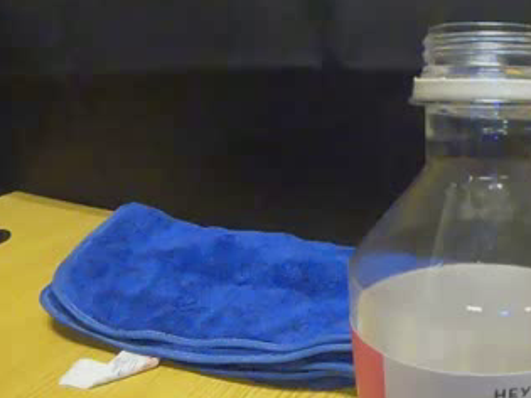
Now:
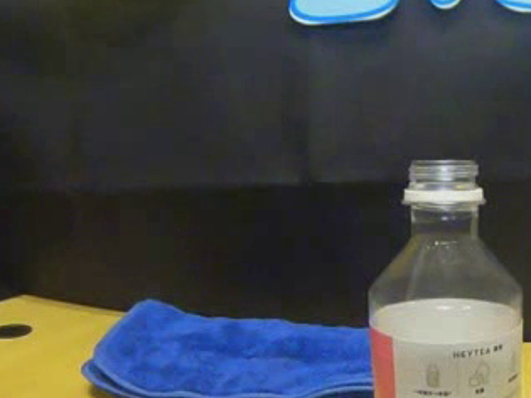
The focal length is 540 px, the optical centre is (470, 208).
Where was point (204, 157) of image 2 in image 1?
[213, 39]
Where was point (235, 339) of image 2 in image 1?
[226, 259]
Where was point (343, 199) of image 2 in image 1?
[371, 86]
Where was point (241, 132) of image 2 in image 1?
[258, 9]
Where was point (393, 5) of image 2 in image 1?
out of view
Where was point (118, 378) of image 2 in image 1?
[79, 310]
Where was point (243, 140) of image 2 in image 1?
[260, 19]
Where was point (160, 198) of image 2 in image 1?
[161, 86]
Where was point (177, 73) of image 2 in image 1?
out of view
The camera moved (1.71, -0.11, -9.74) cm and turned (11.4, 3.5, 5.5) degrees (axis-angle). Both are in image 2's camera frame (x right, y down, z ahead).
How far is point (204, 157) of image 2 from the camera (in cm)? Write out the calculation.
Match in image 1: (213, 39)
Lens distortion: too large to triangulate
Depth ≈ 53.8 cm
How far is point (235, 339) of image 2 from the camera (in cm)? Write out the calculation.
Match in image 1: (226, 259)
Lens distortion: too large to triangulate
Depth ≈ 44.3 cm
